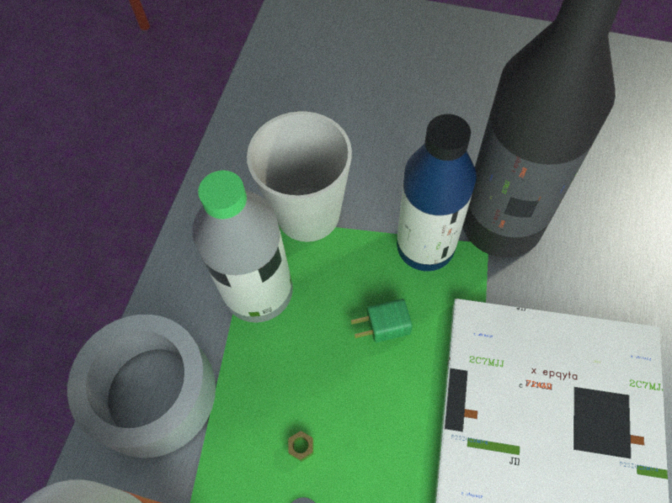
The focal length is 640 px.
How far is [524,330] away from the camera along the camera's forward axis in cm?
53.6

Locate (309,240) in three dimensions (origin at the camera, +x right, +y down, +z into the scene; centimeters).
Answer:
(-2.5, -1.0, 59.4)

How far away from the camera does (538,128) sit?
417mm

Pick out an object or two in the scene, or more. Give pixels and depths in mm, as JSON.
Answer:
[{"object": "bottle", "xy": [436, 194], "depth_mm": 467}, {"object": "cup", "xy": [301, 169], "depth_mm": 595}, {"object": "charger", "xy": [386, 320], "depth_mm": 533}]

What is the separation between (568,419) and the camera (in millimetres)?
503

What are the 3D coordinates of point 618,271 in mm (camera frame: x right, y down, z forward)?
(252, 18, 575)

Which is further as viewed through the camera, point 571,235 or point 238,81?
point 238,81

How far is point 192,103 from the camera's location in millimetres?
1696

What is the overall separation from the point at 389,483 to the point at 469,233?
22.8 centimetres

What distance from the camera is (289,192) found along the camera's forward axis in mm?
613

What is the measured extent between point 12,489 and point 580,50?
1.34m

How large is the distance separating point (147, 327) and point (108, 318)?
995 mm

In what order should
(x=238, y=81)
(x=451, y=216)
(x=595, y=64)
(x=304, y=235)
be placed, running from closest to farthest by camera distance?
1. (x=595, y=64)
2. (x=451, y=216)
3. (x=304, y=235)
4. (x=238, y=81)

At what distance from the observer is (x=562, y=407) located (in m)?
0.51

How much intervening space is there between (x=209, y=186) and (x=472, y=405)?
0.27 m

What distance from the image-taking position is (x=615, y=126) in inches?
25.34

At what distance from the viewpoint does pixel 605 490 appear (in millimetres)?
479

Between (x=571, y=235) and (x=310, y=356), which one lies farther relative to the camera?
(x=571, y=235)
